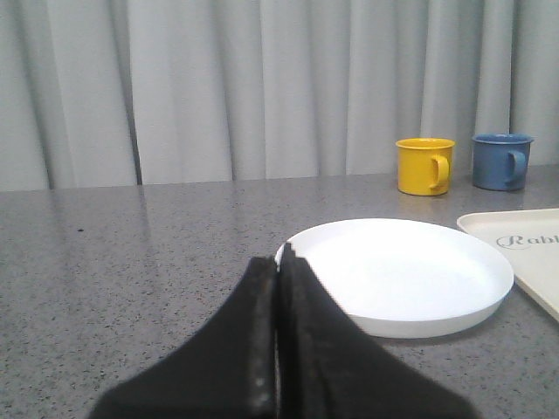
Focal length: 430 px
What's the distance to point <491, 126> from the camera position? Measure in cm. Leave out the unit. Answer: 69.5
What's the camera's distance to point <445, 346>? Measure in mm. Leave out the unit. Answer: 275
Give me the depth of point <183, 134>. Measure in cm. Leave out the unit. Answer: 69.1
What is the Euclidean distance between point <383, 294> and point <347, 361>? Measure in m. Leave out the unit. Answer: 0.287
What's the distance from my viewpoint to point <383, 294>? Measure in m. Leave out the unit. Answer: 0.338
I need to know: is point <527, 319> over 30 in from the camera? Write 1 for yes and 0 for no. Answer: 0
